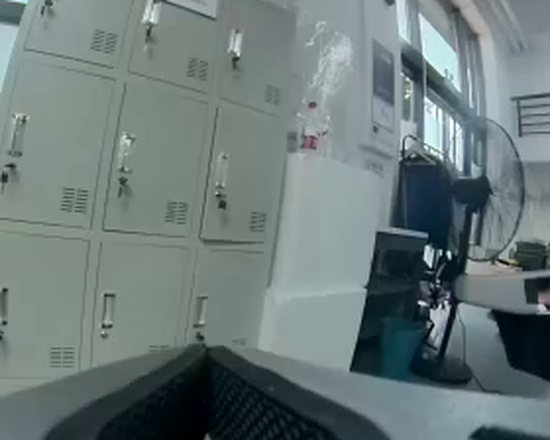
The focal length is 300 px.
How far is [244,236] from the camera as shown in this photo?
990mm

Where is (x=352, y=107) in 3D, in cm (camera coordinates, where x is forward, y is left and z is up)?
(196.9, -54.5, 75.7)

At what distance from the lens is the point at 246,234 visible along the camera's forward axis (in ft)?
3.27

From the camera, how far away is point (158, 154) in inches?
30.68

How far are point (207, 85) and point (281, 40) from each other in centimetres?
38.6

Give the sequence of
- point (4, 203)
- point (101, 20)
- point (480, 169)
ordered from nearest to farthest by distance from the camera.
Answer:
point (4, 203), point (101, 20), point (480, 169)

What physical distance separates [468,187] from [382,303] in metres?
0.87

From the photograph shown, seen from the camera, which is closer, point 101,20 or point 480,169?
point 101,20

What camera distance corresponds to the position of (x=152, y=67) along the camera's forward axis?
2.418ft

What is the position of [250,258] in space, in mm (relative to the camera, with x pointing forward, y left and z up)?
(1015, 82, -132)

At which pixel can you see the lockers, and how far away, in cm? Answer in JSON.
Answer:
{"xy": [130, 181], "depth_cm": 73.9}

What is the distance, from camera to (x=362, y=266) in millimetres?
1344

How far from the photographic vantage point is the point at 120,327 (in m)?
0.76

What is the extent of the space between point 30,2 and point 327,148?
1131mm

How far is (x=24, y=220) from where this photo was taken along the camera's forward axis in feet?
1.88

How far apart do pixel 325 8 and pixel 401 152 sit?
4.254 ft

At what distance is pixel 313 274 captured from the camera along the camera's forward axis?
1145 millimetres

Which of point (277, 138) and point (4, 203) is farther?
point (277, 138)
